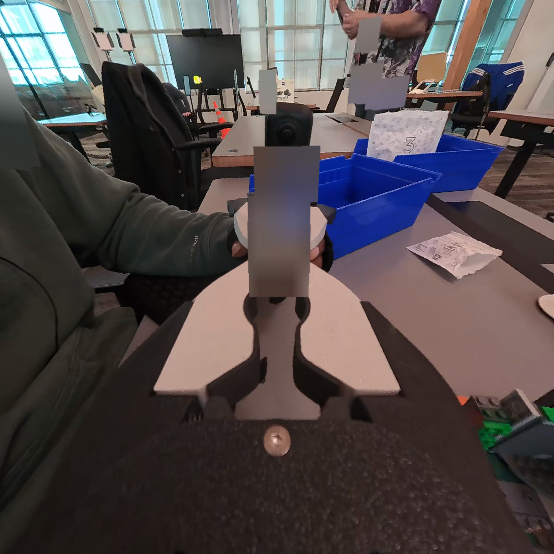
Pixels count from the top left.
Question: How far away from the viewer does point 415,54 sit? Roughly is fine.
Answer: 47 inches.

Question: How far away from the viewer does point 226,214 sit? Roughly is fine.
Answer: 13 inches.

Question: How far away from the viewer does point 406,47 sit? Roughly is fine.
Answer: 46 inches.

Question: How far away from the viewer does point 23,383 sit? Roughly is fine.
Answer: 7 inches.

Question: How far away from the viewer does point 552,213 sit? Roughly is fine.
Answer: 73 inches.

